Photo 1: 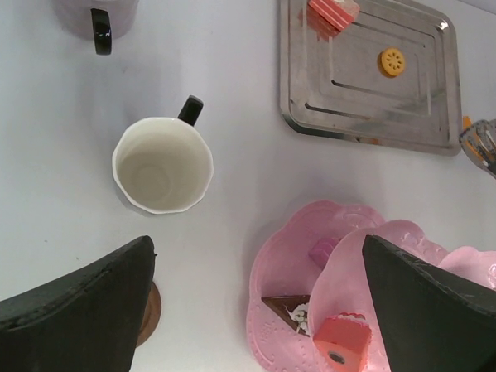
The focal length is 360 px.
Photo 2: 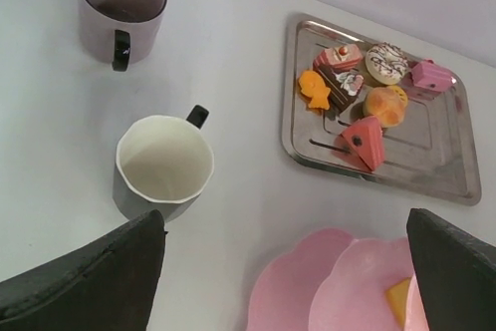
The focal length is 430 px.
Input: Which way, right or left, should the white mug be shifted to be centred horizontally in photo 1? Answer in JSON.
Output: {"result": "right"}
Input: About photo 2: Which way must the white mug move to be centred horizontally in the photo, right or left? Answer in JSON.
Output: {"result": "right"}
